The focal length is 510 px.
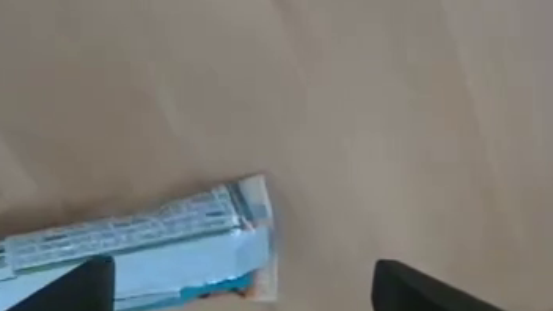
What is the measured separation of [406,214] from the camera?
19.4cm

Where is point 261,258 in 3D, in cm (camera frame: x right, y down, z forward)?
(-0.5, 3.4, 16.7)

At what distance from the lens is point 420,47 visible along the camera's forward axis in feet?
0.580

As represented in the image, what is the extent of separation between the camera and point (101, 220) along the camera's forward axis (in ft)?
0.524

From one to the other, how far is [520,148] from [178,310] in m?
0.138

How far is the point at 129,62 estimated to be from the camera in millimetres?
153

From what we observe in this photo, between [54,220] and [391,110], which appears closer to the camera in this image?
[54,220]

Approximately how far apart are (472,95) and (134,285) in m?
0.131

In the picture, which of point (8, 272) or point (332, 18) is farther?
point (332, 18)

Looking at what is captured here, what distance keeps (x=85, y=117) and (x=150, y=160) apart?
2.5cm

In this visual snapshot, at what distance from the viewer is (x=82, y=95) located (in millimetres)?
152

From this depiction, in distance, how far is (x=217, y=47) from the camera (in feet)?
0.522

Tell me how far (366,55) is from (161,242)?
3.52 inches

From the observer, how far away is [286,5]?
16.1 cm

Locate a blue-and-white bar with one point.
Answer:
(60, 267)

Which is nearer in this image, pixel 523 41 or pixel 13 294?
pixel 13 294

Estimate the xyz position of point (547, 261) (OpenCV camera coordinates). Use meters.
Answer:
(0.108, 0.043, 0.217)

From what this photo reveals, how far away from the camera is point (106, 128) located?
0.513 feet
